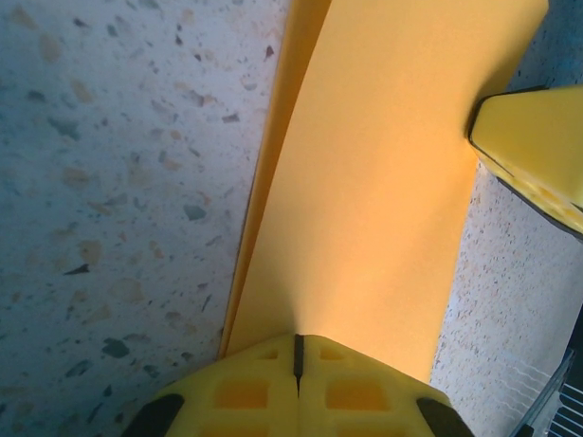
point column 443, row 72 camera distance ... 10.4 centimetres.
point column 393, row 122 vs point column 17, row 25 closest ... Point column 17, row 25.
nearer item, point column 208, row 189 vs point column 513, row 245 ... Point column 208, row 189.
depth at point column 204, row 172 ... 6.4 centimetres.
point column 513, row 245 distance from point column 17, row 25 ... 22.3 centimetres.
